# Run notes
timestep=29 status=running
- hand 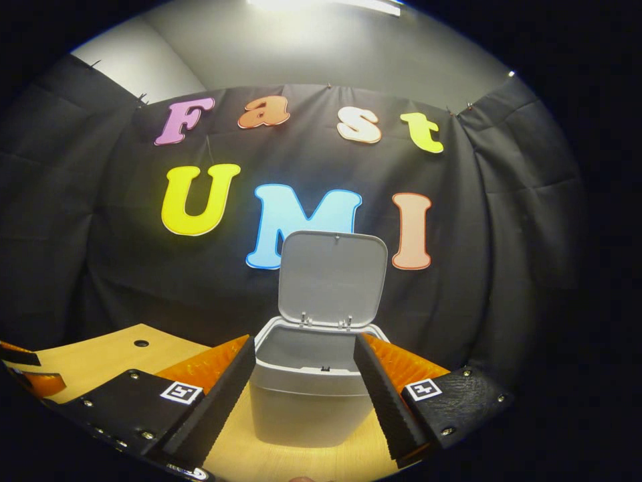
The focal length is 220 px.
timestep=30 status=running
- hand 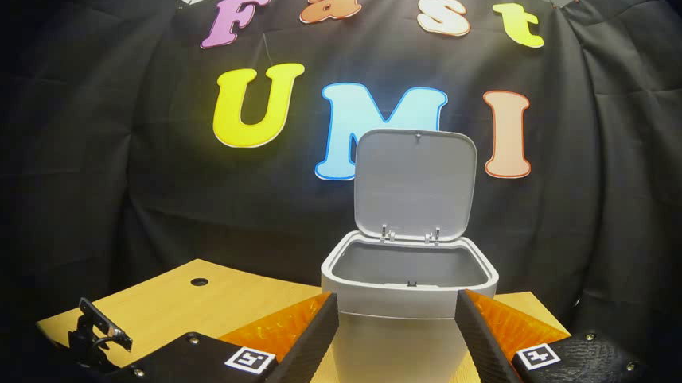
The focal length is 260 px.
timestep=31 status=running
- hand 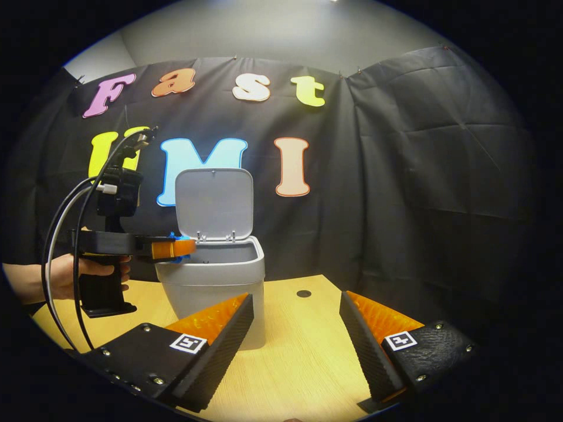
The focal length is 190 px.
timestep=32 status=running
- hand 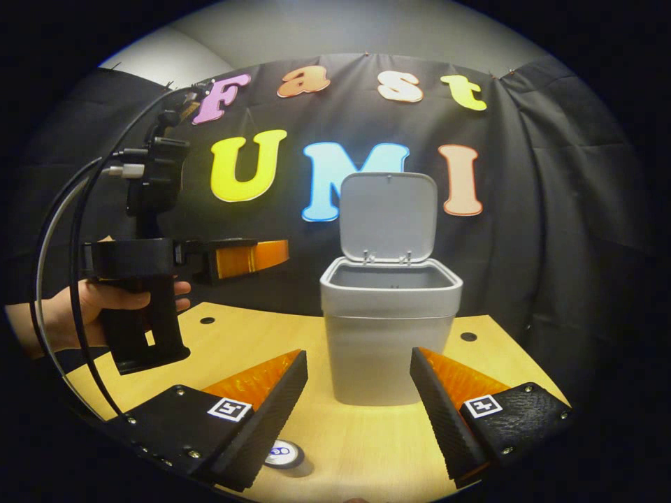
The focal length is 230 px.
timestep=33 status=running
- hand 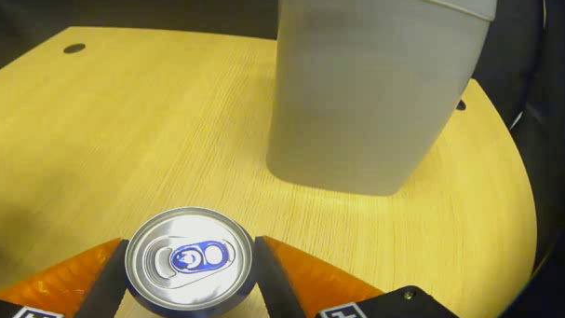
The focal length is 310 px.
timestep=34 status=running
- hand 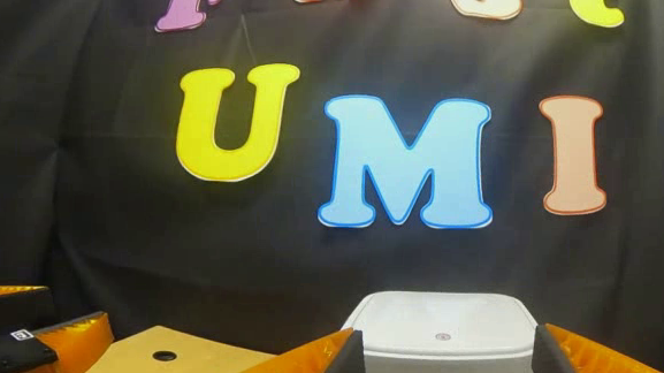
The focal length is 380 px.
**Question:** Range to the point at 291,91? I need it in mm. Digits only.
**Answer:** 798

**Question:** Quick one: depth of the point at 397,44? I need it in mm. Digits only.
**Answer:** 763

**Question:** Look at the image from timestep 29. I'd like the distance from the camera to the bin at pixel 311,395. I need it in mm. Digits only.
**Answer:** 200

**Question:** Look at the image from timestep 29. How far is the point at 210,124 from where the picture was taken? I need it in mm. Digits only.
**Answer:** 681

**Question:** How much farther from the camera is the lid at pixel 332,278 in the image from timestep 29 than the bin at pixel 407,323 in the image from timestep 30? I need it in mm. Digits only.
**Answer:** 177

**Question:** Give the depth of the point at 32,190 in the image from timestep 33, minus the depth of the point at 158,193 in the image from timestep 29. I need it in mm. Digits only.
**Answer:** -336

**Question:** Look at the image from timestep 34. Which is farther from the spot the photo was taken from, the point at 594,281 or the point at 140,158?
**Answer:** point at 140,158

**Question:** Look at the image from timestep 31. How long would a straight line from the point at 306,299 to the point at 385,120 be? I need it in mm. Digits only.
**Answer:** 1032

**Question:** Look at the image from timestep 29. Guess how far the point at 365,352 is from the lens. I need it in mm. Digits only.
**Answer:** 122

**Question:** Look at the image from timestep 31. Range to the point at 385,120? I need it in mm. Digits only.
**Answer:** 761

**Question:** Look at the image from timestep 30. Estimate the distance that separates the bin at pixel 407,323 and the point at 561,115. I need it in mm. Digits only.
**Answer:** 868

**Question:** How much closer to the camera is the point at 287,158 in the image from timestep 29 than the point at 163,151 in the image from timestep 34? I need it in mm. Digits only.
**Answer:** 113

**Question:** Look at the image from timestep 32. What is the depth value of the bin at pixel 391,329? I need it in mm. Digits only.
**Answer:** 273

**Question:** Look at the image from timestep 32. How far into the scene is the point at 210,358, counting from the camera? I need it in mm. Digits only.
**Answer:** 449

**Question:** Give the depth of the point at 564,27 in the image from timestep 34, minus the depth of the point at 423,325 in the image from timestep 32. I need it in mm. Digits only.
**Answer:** 421

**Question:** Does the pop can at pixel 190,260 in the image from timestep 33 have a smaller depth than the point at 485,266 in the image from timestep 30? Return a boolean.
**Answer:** True

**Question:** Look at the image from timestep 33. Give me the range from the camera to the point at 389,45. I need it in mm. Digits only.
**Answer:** 206

